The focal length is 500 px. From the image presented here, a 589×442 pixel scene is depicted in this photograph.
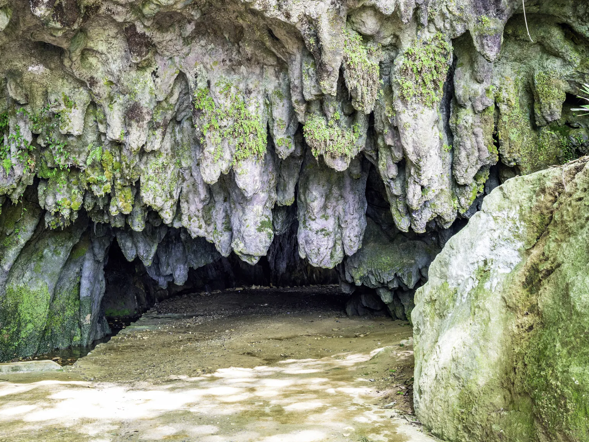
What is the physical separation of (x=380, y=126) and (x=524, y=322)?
6060 millimetres

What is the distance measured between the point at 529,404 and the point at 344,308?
1112 centimetres

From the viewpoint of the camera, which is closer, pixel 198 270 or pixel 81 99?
pixel 81 99

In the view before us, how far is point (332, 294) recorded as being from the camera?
18.0 m

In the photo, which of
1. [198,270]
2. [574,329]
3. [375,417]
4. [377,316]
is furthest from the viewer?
[198,270]

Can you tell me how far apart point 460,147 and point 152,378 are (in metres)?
7.09

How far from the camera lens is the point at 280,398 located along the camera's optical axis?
239 inches

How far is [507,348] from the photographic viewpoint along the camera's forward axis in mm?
4189

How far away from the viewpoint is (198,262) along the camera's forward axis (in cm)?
1579

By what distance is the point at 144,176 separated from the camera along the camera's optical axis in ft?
34.2

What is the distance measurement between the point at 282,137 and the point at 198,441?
637 centimetres

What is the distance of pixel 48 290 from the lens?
1179 cm

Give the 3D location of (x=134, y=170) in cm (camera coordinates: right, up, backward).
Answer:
(-335, 105, -1031)

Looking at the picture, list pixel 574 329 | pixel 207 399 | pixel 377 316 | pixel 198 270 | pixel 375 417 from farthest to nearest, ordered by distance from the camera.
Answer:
pixel 198 270 → pixel 377 316 → pixel 207 399 → pixel 375 417 → pixel 574 329

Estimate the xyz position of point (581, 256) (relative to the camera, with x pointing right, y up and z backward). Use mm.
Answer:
(2157, -261, -3867)

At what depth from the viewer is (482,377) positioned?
429cm

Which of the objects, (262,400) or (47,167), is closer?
(262,400)

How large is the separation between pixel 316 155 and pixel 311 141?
12.5 inches

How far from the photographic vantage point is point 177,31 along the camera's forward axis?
910 cm

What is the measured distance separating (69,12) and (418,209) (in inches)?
288

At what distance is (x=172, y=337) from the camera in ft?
38.1

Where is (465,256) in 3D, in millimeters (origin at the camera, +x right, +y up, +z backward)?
(1656, -337, -4933)
